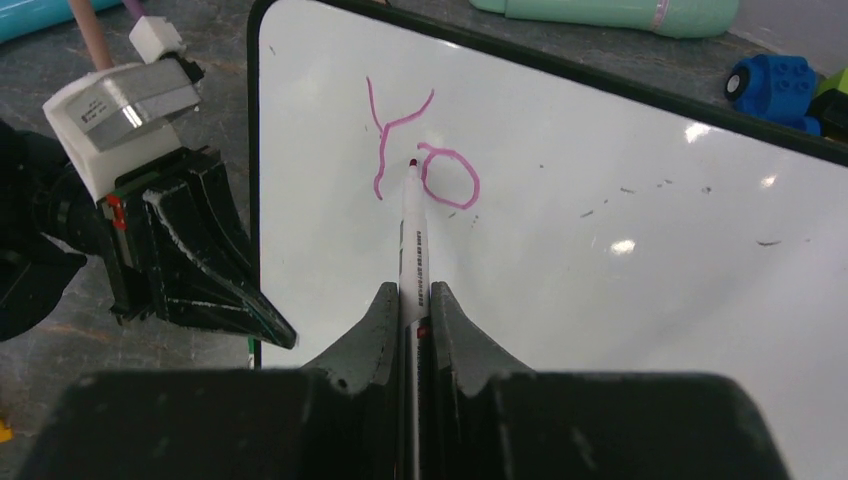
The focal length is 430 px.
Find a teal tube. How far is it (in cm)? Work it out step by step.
Pixel: (681, 19)
Edge pixels: (514, 19), (734, 19)
Size in the image = 734 - 514 = 220 px
Real size: about 19.3 cm
Distance from the camera = focal length * real size / size in the image = 430 * 19.3 / 220 = 37.7 cm
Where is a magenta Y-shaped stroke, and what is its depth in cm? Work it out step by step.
Pixel: (407, 119)
Edge pixels: (422, 170), (479, 185)
Size in the image = sqrt((479 - 422)^2 + (185 - 170)^2) = 59 px
Real size: about 2.6 cm
Distance from the camera = focal length * real size / size in the image = 430 * 2.6 / 59 = 18.9 cm
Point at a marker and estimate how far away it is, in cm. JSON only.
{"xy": [413, 284], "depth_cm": 12.8}
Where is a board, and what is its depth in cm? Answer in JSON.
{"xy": [637, 219], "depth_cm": 17.2}
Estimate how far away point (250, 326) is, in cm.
27.2
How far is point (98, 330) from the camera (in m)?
0.36
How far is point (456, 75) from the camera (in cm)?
16.6
